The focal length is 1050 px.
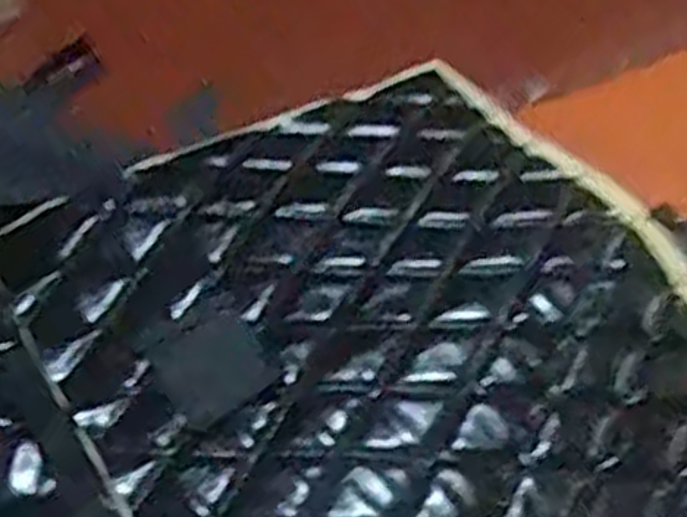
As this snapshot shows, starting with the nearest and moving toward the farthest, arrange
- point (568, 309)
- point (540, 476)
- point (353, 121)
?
point (540, 476)
point (568, 309)
point (353, 121)

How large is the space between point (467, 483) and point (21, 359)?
12.52 inches

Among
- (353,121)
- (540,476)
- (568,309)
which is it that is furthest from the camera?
(353,121)

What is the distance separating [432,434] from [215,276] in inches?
7.68

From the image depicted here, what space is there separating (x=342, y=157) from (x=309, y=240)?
0.095 metres

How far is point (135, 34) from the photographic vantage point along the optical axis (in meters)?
1.237

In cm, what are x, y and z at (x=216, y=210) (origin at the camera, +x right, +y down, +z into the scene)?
(-9.4, -3.4, 77.6)

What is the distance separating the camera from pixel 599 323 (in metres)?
0.716

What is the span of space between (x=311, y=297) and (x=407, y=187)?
125 mm

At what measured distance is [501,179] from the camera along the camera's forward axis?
31.23 inches

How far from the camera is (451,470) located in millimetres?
645

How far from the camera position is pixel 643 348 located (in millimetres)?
712

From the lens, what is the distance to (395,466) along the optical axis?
64.2 centimetres

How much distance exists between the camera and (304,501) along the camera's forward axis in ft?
2.034

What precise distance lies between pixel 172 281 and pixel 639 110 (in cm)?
40.6

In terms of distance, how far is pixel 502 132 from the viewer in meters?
0.839

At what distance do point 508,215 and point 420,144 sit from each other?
104 mm

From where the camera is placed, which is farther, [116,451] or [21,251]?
[21,251]

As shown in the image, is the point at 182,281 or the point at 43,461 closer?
the point at 43,461

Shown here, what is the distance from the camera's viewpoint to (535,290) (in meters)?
0.724

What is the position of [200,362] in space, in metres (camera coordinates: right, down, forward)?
(-0.096, 0.069, 0.695)

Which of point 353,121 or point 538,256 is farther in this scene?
point 353,121

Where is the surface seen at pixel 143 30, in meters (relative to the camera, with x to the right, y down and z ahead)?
(-0.228, -0.256, 1.222)
